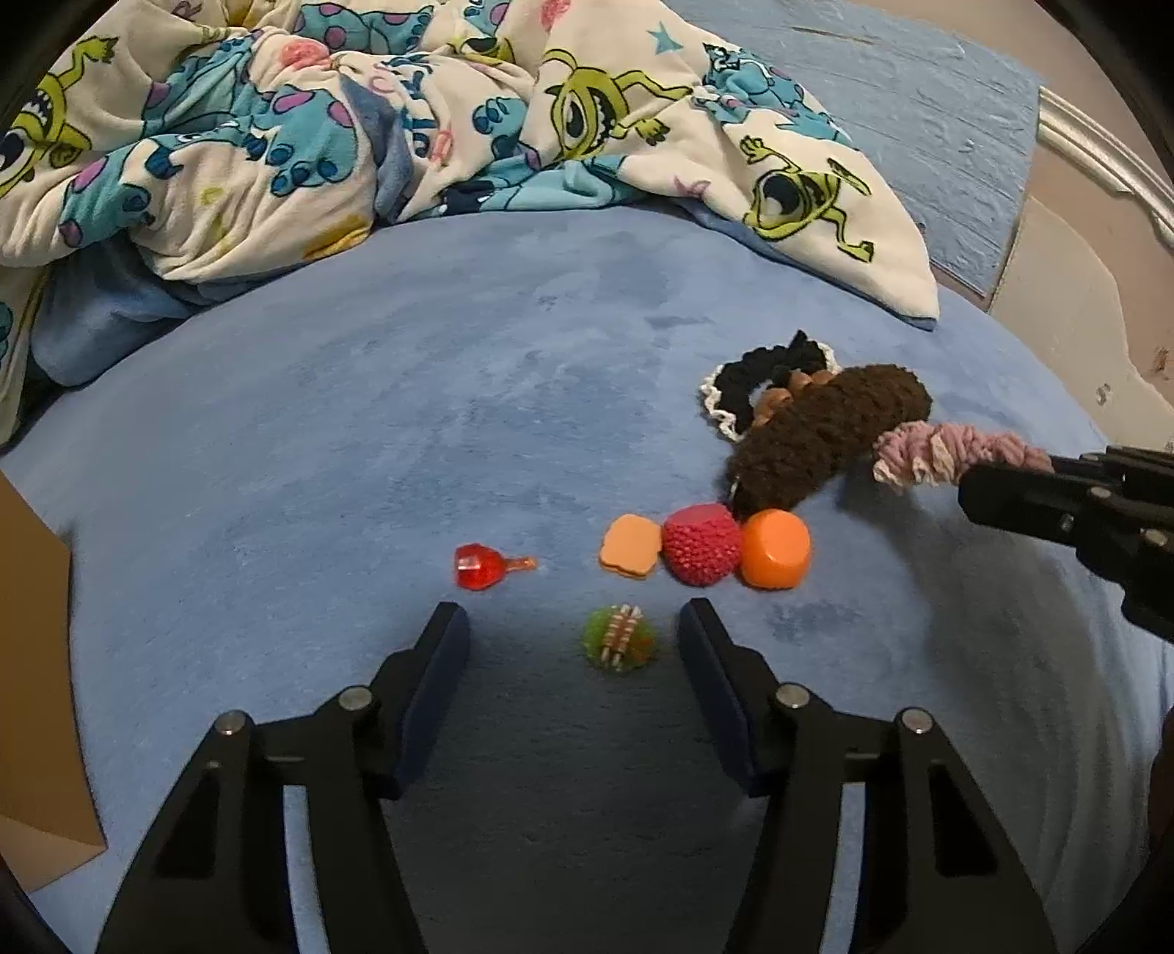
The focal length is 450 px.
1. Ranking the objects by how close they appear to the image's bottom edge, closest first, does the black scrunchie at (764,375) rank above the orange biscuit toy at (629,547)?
No.
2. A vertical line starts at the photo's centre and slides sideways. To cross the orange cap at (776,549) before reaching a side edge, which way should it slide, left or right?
Right.
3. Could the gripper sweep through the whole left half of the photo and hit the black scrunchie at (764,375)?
No.
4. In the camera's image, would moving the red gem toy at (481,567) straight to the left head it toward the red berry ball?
No.
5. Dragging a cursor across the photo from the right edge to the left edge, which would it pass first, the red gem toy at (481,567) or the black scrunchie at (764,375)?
The black scrunchie.
